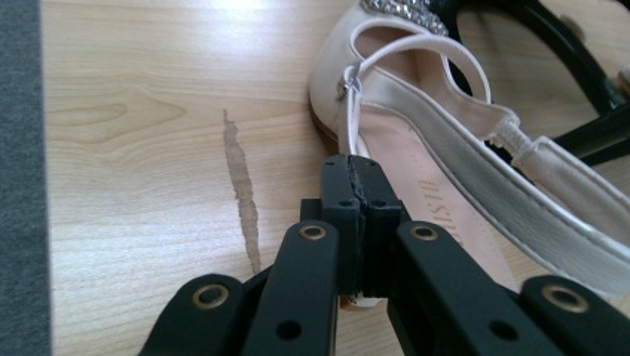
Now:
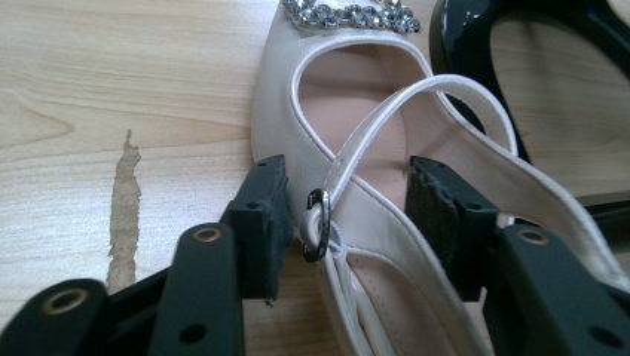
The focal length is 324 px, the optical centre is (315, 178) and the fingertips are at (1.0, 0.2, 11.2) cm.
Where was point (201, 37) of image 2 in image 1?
[256, 37]
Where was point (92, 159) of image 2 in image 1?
[205, 132]
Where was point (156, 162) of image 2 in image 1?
[249, 131]
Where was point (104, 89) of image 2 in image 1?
[199, 81]
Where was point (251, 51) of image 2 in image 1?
[299, 46]
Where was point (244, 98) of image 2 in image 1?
[300, 82]
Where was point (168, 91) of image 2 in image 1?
[243, 79]
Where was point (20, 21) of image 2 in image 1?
[125, 32]
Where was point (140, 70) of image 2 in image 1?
[220, 65]
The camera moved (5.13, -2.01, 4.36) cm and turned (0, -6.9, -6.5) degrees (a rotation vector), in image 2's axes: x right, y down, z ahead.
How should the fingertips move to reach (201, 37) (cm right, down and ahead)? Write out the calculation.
In image 1: (256, 37)
Lens distortion: small
Corrected for the turn = (256, 37) rotated by (0, 6.9, 6.5) degrees = (312, 35)
Parallax in x = 312 - 201 = 111 px
Pixels from centre = 312 - 315 = -3 px
Depth = (focal length * move right - pixels from centre * move ahead) / parallax = (324 * 5.13 - (-3) * 4.36) / 111 = (1662.12 - (-13.08)) / 111 = 1675.2 / 111 = 15.1 cm
Right of the camera = (x - centre x) * depth / focal length = (201 - 315) * 15.1 / 324 = -5.3 cm
Down from the camera = (y - centre y) * depth / focal length = (37 - 178) * 15.1 / 324 = -6.6 cm
Offset = (right, down, depth) - fingertips = (-5.3, -6.6, 15.1) - (1.0, 0.2, 11.2) = (-6.3, -6.8, 3.9) cm
Is that point where the fingertips would close? no
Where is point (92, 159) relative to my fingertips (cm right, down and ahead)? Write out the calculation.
In image 1: (205, 132)
Lens distortion: small
Corrected for the turn = (205, 132) rotated by (0, 6.9, 6.5) degrees = (253, 124)
Parallax in x = 253 - 92 = 161 px
Pixels from centre = 253 - 315 = -62 px
Depth = (focal length * move right - pixels from centre * move ahead) / parallax = (324 * 5.13 - (-62) * 4.36) / 161 = (1662.12 - (-270.32)) / 161 = 1932.44 / 161 = 12.0 cm
Right of the camera = (x - centre x) * depth / focal length = (92 - 315) * 12.0 / 324 = -8.3 cm
Down from the camera = (y - centre y) * depth / focal length = (159 - 178) * 12.0 / 324 = -0.7 cm
Offset = (right, down, depth) - fingertips = (-8.3, -0.7, 12.0) - (1.0, 0.2, 11.2) = (-9.3, -0.9, 0.8) cm
Is that point where the fingertips would close? no
